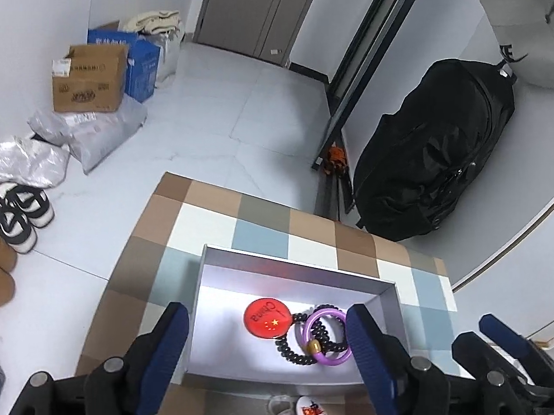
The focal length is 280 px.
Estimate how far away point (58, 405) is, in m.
0.054
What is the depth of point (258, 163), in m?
1.102
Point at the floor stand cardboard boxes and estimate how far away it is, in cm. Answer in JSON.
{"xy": [90, 79], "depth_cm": 68.5}
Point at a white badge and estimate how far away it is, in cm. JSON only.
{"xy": [314, 413], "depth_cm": 19.3}
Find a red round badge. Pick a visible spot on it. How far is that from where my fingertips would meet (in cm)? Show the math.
Where the fingertips would meet: at (265, 312), depth ~ 13.1 cm
Red round badge: at (267, 318), depth ~ 23.9 cm
Ahead = object depth - fingertip depth = 23.9 - 13.1 = 10.8 cm
Right of the fingertips ~ 0.2 cm
Down from the fingertips ~ 3.5 cm
Distance = sqrt(ahead**2 + right**2 + down**2) = sqrt(10.8**2 + 0.2**2 + 3.5**2) = 11.4 cm
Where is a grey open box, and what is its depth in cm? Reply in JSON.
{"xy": [221, 262], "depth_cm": 21.9}
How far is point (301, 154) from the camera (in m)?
1.246
